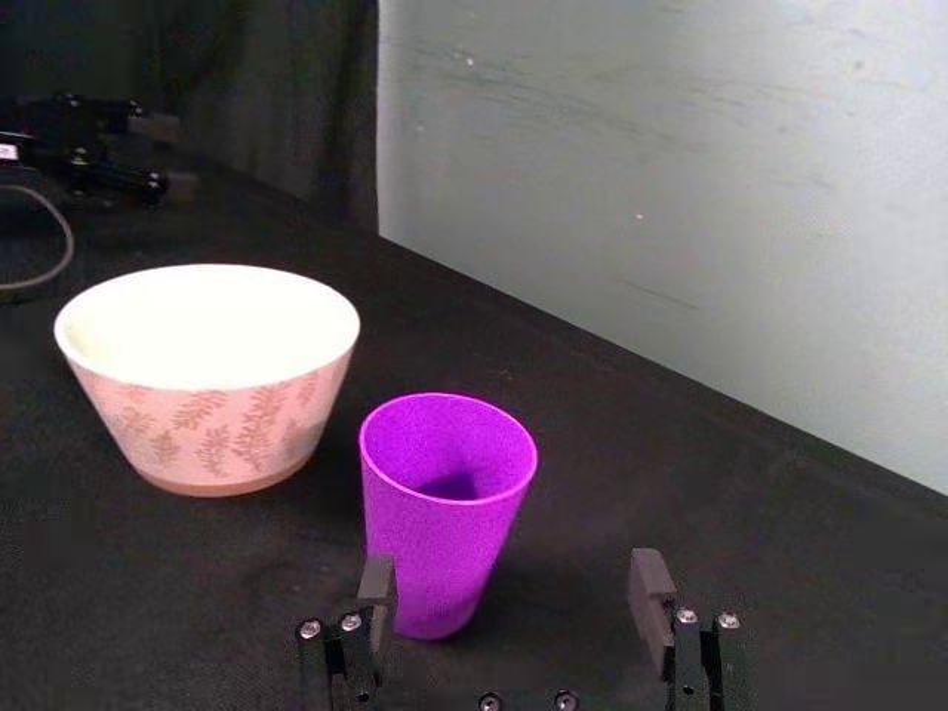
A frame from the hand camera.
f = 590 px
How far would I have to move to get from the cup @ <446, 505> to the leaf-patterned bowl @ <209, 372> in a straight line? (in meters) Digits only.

0.210

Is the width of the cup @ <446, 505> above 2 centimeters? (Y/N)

Y.

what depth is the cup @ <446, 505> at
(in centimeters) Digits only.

18.9

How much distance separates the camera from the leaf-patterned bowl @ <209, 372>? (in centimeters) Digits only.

33.7

